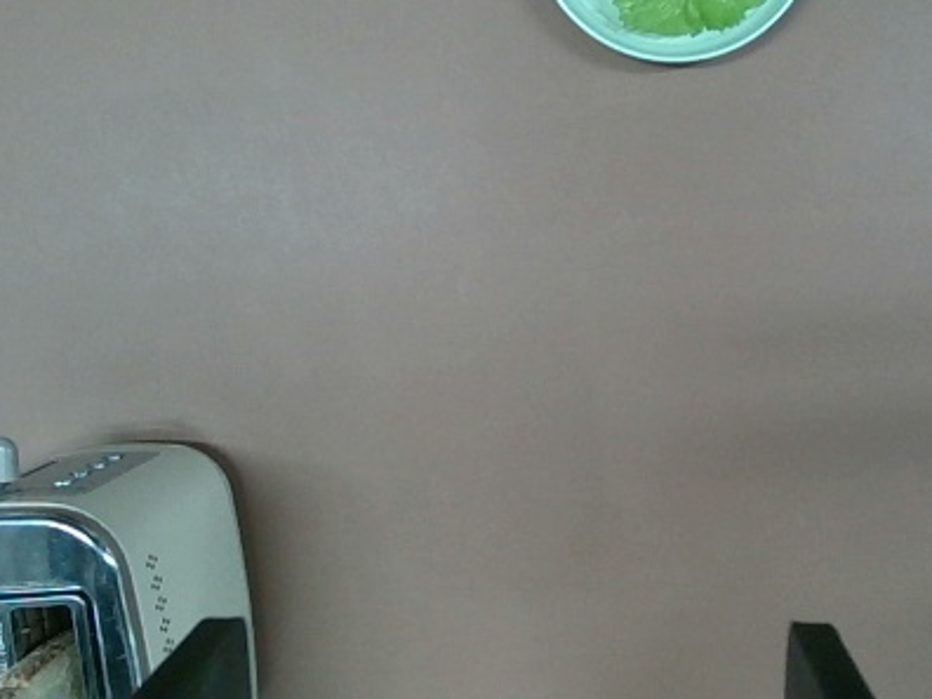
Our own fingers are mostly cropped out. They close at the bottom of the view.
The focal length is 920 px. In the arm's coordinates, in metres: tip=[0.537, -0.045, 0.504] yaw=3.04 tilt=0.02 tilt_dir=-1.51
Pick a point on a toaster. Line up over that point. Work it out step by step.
Toaster: at (100, 551)
Where the gripper would land: (564, 368)
Offset right in the image: about -0.266 m
Offset up in the image: about -0.084 m
Image right, in the arm's axes = (cos(yaw), sin(yaw)) = (cos(3.04), sin(3.04)) = (-0.995, 0.101)
Image up, in the arm's axes = (-sin(yaw), cos(yaw)) = (-0.101, -0.995)
Move = offset right * image right + offset up * image up = -0.266 * (-0.995, 0.101) + (-0.084) * (-0.101, -0.995) = (0.273, 0.057) m
New position = tip + move = (0.537, -0.045) + (0.273, 0.057) = (0.810, 0.012) m
Distance to move = sqrt(0.273^2 + 0.057^2) = 0.279 m
Lined up before moving (within 0.02 m)? 0.279 >= 0.02, so no
